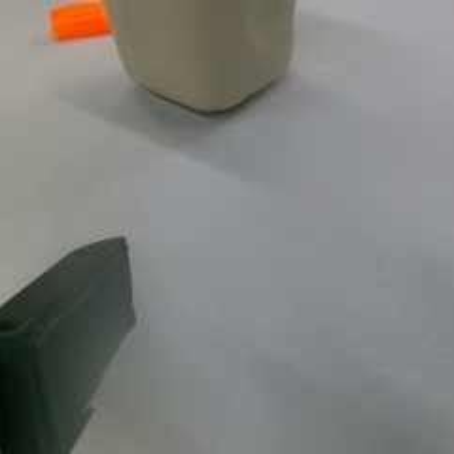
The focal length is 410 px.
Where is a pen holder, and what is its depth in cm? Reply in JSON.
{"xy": [203, 48], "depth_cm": 19.1}
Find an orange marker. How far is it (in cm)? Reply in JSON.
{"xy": [78, 19], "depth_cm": 28.0}
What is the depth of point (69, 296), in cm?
6.8
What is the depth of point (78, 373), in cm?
6.9
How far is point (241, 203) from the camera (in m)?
0.182
